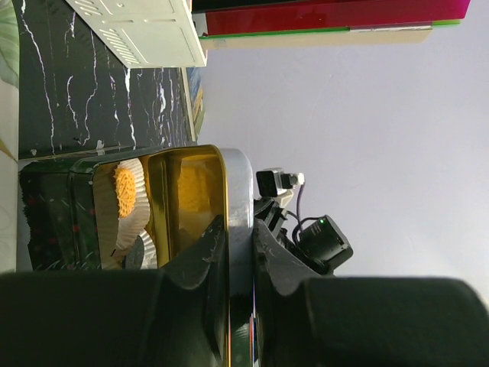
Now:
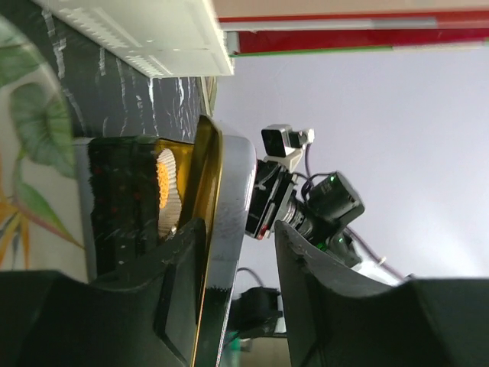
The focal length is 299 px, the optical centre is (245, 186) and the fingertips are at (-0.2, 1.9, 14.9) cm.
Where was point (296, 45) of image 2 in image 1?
[262, 27]
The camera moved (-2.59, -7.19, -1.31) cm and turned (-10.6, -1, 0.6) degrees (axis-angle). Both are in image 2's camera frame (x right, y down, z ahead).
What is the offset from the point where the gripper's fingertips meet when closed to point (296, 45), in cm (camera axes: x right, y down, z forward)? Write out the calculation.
Same point in image 1: (262, 27)
Lens distortion: small
With the camera's turn undone = (262, 27) rotated by (10.6, 1, -0.6) degrees = (268, -53)
Shift in y = -53 - 45 = -98 px
Pixels from centre = -53 - 186 = -239 px
Depth = (focal length * move down - pixels from centre * move ahead) / shift = (299 * (-7.19) - (-239) * (-1.31)) / (-98) = (-2149.81 - 313.09) / (-98) = -2462.9 / (-98) = 25.1 cm
Right of the camera = (x - centre x) * depth / focal length = (296 - 245) * 25.1 / 299 = 4.3 cm
Down from the camera = (y - centre y) * depth / focal length = (45 - 186) * 25.1 / 299 = -11.8 cm
Offset = (right, down, depth) - fingertips = (4.3, -11.8, 25.1) - (-0.2, 1.9, 14.9) = (4.5, -13.7, 10.2) cm
Would the fingertips close on that exact spot? no
